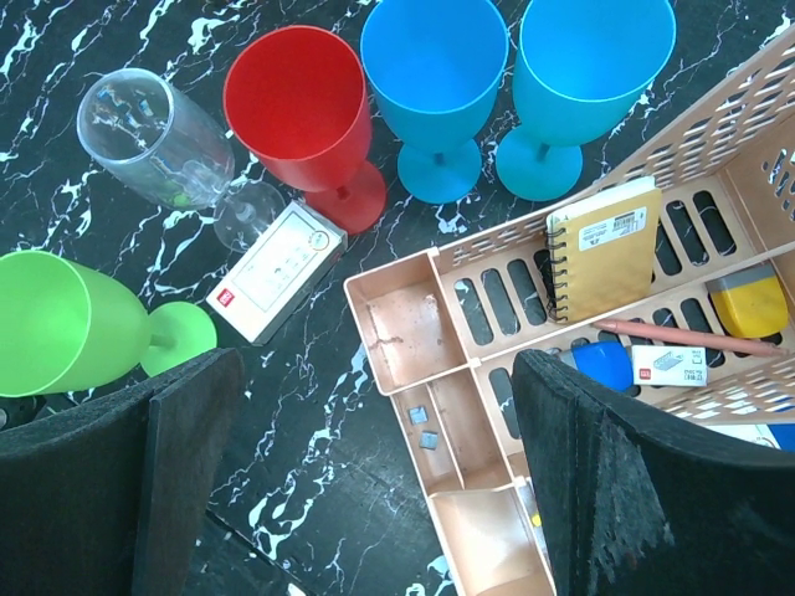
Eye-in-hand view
Operator: The small white box at (280, 270), length end to end in inches? Tell me briefly.
Robot: 4.5 inches.
Operator: Edge to edge, how wide is the small white box at (280, 270) in inches? Answer in a sentence.
Robot: That'd be about 2.3 inches.
Operator: Can you measure the notebook at (603, 235) to the small white box at (280, 270) in inches? Answer in a sentence.
Robot: They're about 9.7 inches apart.
Operator: Estimate the distance from the camera to the notebook. Give it in inches. Answer in a sentence.
Robot: It's 13.5 inches away.
